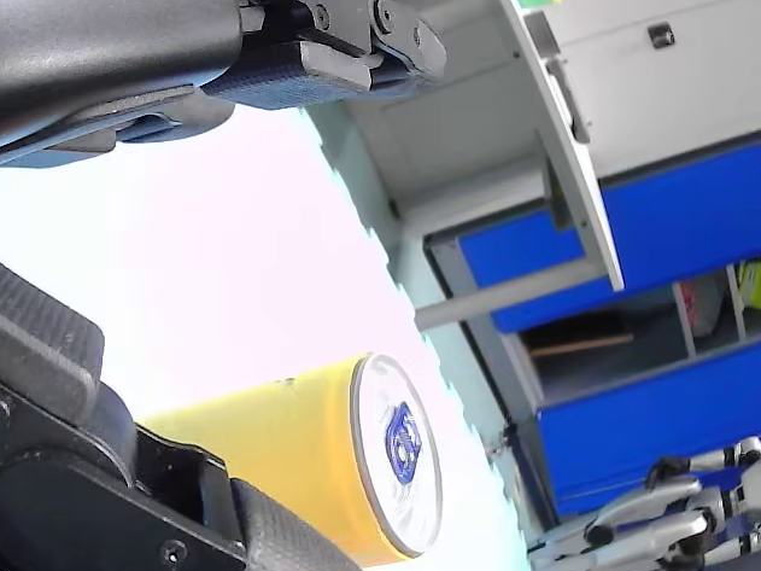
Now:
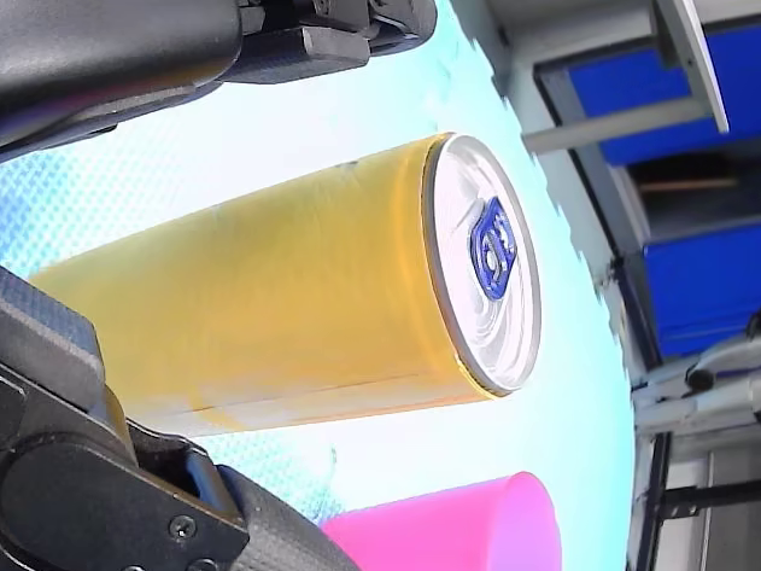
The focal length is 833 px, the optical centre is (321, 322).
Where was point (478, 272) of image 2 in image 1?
[392, 463]
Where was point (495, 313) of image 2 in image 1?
[406, 494]
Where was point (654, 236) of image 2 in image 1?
[547, 399]
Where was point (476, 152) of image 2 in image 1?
[388, 365]
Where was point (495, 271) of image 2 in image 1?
[405, 461]
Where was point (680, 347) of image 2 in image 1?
[578, 505]
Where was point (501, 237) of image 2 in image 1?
[408, 433]
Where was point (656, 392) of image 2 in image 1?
[555, 551]
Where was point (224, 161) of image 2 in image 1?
[157, 361]
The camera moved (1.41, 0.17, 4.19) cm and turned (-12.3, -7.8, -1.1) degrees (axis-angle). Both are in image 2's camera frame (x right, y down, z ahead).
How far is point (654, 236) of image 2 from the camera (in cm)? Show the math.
In image 1: (547, 399)
Lens distortion: too large to triangulate
Depth by eye ≈ 300.3 cm
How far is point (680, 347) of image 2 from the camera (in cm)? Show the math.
In image 1: (578, 505)
Lens distortion: too large to triangulate
Depth by eye ≈ 311.6 cm
